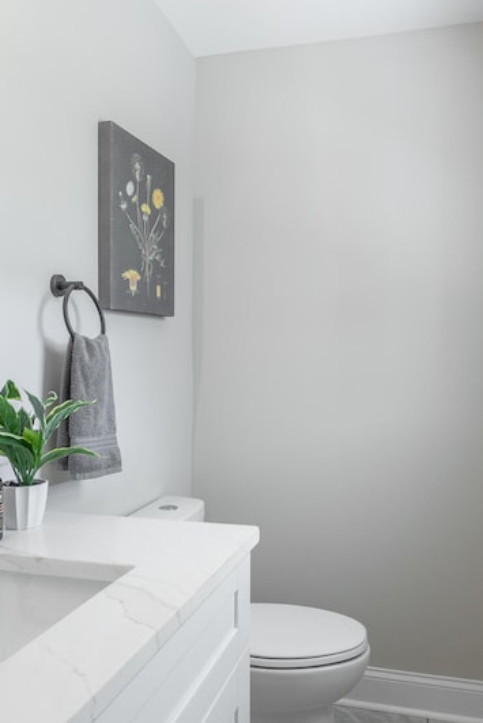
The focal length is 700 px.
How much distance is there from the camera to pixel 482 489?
2.29 m

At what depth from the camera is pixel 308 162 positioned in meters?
2.46

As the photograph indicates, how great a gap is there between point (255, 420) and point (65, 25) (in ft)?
4.58

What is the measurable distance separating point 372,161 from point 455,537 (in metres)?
1.32

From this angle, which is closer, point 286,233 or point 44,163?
point 44,163

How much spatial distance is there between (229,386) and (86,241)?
0.90 meters

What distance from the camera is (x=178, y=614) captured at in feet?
3.06

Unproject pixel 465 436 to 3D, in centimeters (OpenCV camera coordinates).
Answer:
(75, 25, 231)

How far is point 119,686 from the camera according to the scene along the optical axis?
0.76 meters

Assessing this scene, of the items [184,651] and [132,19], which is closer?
[184,651]

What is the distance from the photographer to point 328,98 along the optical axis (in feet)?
8.05

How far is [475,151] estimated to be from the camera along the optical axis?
2293 millimetres

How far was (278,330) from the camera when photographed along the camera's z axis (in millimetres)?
2493

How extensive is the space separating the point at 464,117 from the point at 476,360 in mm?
814

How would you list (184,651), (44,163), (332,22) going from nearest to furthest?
(184,651)
(44,163)
(332,22)

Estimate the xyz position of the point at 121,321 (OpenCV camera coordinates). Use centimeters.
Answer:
(-35, -12, 204)

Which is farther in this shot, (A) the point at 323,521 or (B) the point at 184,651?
(A) the point at 323,521

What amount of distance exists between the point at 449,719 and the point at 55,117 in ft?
7.20

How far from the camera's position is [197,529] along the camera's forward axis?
1.33 m

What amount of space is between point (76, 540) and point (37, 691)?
22.7 inches

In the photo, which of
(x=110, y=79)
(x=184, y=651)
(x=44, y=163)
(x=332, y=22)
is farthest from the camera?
(x=332, y=22)

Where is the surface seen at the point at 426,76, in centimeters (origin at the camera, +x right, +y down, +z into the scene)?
(63, -97, 235)

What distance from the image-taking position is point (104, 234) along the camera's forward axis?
6.17ft
